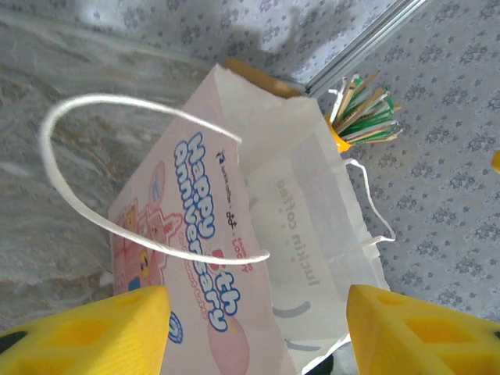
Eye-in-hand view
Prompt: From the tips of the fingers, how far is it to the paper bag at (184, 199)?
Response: 15.3 centimeters

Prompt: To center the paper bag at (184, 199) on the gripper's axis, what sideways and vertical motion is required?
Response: 5.6 centimeters left, then 3.7 centimeters down

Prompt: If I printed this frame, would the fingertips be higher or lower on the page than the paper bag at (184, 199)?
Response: lower

